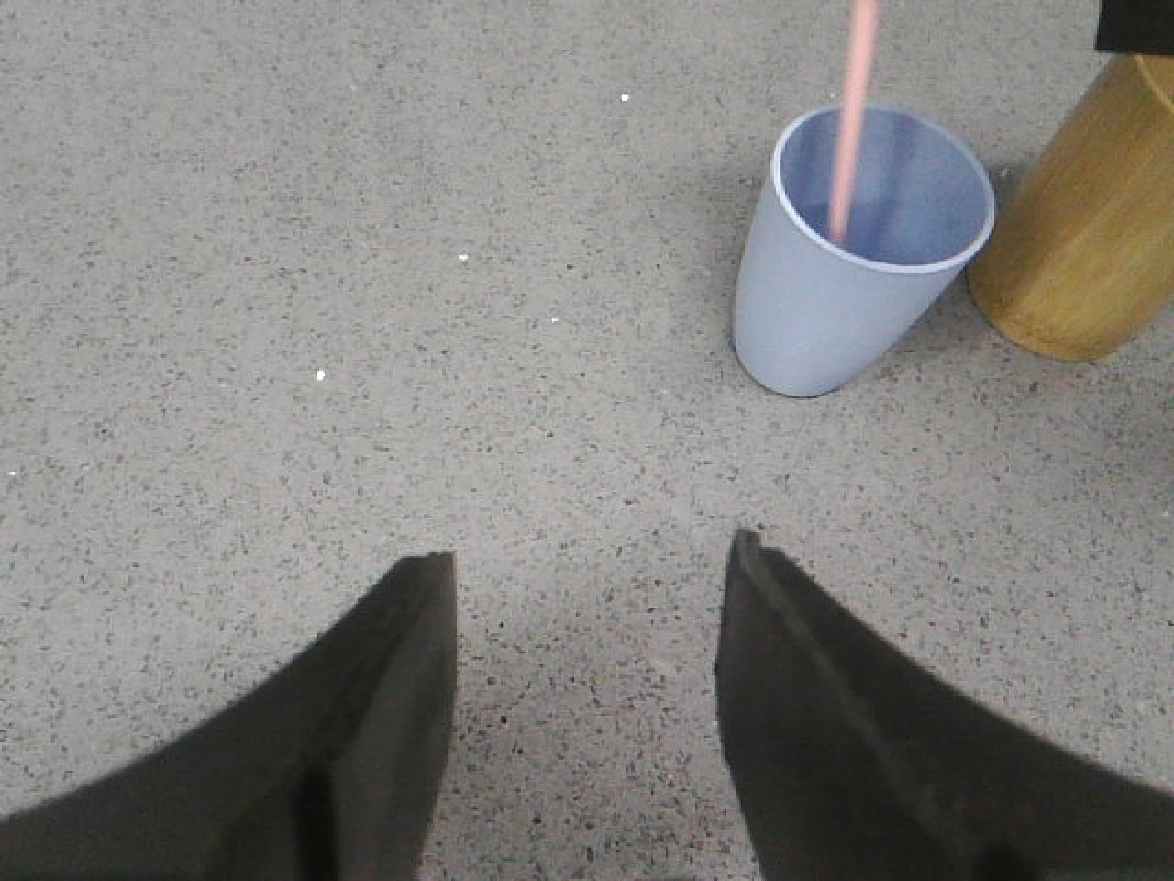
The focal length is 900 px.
- What's the cup's width? Measure in mm. No need to be exact. Just the number.
= 72
- The cup is how far from the camera? Measure in mm. No need to be exact. Just the number.
= 323
- How far does the cup extend at its longest? Measure in mm. No need to be exact. Just the number.
= 115
- Please estimate how far the chopstick at pixel (x=848, y=129) lies from the cup at pixel (x=808, y=312). Measure in mm. No need to be exact. Just the number.
= 64
